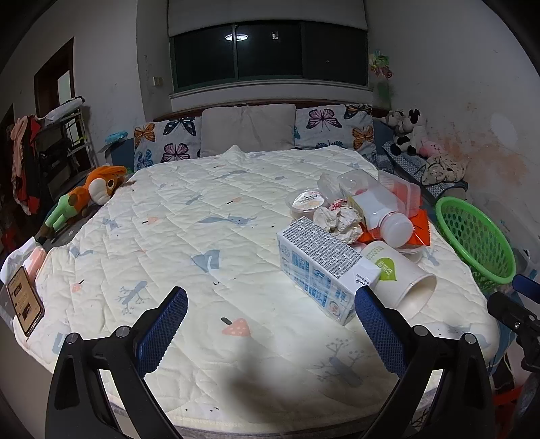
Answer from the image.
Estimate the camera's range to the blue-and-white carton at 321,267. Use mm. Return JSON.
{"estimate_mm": 177}
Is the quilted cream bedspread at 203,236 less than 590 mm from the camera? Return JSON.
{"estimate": true}
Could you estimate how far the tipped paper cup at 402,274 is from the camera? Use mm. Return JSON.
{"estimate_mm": 159}
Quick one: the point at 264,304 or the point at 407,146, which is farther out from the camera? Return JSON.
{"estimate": "point at 407,146"}
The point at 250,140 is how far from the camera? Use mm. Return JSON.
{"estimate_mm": 1138}
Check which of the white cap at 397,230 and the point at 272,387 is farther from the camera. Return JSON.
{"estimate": "white cap at 397,230"}
